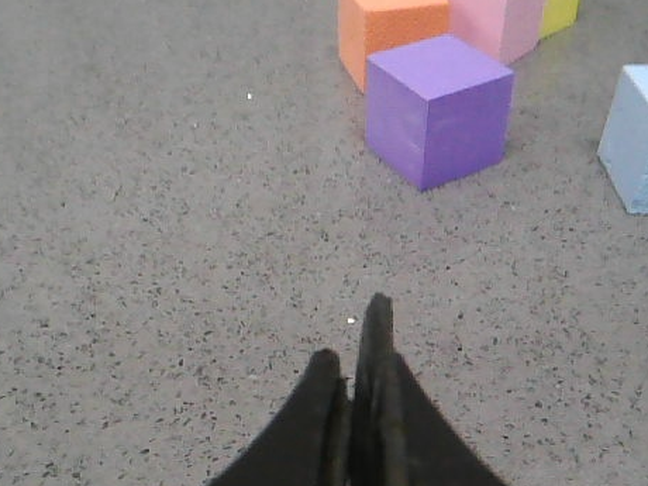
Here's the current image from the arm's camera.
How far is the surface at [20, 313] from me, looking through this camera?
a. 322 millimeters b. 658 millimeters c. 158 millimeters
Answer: a
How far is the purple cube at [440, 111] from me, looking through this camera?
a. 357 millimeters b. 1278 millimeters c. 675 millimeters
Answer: a
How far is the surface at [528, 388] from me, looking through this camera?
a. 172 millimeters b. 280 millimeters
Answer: b
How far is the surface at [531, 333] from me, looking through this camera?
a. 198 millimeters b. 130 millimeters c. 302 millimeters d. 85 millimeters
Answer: c
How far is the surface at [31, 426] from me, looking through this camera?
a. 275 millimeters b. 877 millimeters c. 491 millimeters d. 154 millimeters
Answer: a
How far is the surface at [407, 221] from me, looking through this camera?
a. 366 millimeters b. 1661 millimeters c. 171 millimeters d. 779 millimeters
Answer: a
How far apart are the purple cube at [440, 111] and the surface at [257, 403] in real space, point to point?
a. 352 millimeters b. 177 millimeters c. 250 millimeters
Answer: b
